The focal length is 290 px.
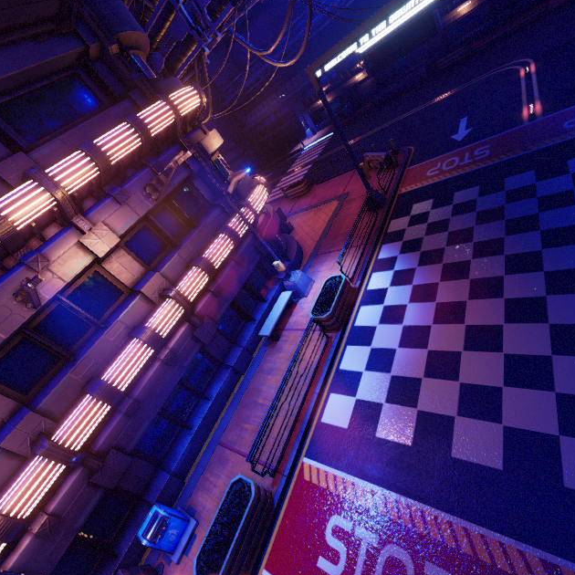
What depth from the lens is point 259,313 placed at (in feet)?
45.1

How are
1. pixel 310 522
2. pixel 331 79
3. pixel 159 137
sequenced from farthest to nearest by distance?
pixel 331 79 → pixel 159 137 → pixel 310 522

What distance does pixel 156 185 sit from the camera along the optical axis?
989 cm

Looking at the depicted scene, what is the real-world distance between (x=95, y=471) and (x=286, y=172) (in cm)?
3181

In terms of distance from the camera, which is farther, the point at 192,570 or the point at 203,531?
the point at 203,531

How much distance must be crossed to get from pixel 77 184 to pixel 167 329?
16.1 feet

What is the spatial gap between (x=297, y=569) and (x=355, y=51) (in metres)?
16.3

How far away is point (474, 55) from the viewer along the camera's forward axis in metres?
24.1

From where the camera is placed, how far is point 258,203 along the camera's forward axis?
13.2m

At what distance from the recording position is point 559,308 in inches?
289

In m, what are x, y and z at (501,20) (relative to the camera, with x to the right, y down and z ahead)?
(18.11, -22.58, 24.53)

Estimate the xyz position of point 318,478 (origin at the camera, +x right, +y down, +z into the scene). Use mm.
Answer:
(823, 5157, 7898)

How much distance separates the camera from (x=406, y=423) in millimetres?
7554

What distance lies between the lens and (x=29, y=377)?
26.9 ft

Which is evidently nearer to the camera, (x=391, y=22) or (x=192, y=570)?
(x=192, y=570)

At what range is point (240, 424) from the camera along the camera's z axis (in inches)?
417

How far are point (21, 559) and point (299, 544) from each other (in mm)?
6852

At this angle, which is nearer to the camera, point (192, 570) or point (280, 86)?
point (192, 570)

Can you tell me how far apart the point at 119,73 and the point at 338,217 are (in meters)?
12.0

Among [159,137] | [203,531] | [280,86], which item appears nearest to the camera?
[203,531]

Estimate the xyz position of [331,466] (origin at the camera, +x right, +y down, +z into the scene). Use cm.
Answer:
(119, 484, 790)

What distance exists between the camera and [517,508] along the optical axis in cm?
543

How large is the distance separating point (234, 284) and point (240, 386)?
427 cm
